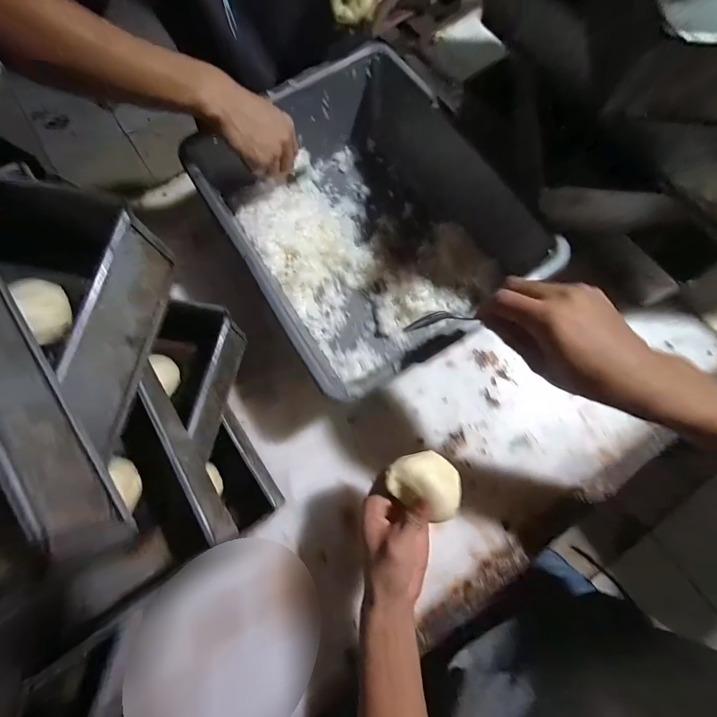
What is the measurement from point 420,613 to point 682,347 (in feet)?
1.583

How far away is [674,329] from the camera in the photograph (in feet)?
1.555

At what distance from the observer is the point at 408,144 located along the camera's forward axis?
536 millimetres

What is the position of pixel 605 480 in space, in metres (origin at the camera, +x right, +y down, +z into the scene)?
(0.314, 0.155, 0.440)

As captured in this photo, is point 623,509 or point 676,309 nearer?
point 676,309

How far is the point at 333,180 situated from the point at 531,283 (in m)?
0.395

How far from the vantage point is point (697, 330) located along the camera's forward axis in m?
0.469

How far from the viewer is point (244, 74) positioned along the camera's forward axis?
528 mm

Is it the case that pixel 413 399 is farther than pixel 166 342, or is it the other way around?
pixel 413 399

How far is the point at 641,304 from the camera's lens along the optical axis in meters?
0.472

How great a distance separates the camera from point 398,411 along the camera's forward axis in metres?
0.450

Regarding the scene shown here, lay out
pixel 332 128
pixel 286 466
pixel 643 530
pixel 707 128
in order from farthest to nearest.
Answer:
pixel 643 530, pixel 332 128, pixel 286 466, pixel 707 128

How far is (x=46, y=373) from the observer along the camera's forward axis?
186mm

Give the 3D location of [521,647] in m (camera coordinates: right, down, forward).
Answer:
(0.184, 0.326, 0.391)

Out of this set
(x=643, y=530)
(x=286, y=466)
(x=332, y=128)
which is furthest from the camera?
(x=643, y=530)

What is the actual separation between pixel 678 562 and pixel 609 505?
0.852 ft

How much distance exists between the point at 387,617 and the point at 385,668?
1.82 inches

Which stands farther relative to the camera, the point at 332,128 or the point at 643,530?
the point at 643,530

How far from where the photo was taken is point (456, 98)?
1.791 feet

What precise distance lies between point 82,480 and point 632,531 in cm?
162.4

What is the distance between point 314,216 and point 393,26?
1473mm

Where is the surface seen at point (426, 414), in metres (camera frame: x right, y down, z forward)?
(0.090, 0.074, 0.457)

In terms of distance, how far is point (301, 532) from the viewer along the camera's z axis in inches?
16.54
